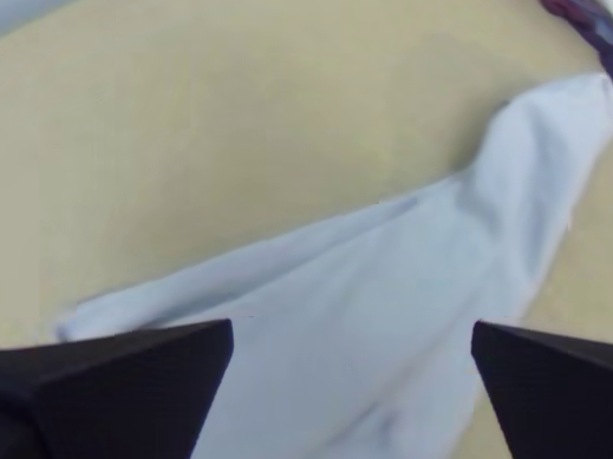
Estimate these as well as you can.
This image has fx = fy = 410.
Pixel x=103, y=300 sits twenty-one centimetres from the camera.
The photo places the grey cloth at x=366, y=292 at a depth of twenty-four centimetres.
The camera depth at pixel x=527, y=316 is twenty-five centimetres.
